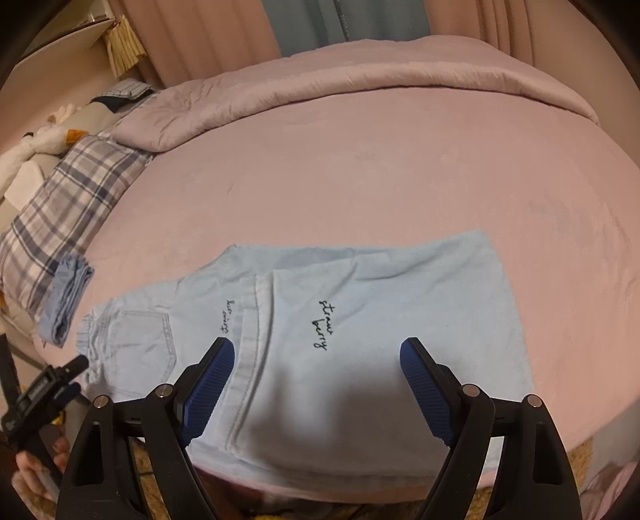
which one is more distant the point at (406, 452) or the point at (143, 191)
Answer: the point at (143, 191)
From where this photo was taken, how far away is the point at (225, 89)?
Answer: approx. 0.698 m
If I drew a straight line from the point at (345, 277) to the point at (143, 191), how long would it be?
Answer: approx. 0.576 m
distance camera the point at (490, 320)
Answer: approx. 0.142 m
